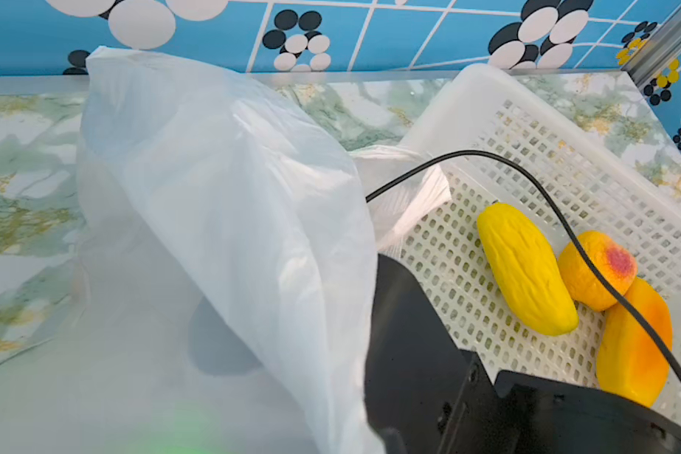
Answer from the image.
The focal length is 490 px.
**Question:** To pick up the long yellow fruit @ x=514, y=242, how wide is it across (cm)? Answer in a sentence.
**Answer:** For the long yellow fruit @ x=514, y=242, the width is 5.5 centimetres.

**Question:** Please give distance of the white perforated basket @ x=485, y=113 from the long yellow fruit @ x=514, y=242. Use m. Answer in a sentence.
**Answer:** The long yellow fruit @ x=514, y=242 lies at a distance from the white perforated basket @ x=485, y=113 of about 0.120 metres.

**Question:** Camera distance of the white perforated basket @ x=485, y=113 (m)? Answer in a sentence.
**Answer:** In this image, the depth of the white perforated basket @ x=485, y=113 is roughly 0.485 metres.

